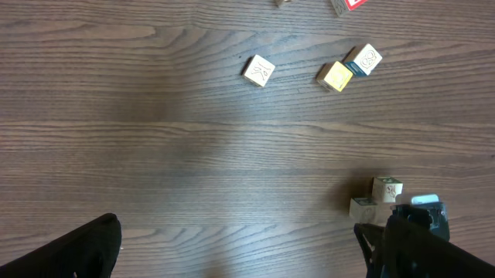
### Say whether the arm needs to shift left or right to align with the blue-lettered cream block at 363,59.
Right.

### With a tolerance of 4 cm, is the gripper pointed at the pale cream wooden cube at 258,72?
Yes.

### need to line up on the yellow wooden cube at 334,76, how much each way
Measure in centimeters.
Right by 11.3 cm and up by 0.2 cm.

### Determine the vertical component, in the gripper camera image, of the blue-lettered cream block at 363,59's offset from the gripper's pointing line. Measure in centimeters.
Up by 2.3 cm.

### If I'm looking through this camera, how far away is the pale cream wooden cube at 258,72? Measure in centimeters.
About 31.5 cm.

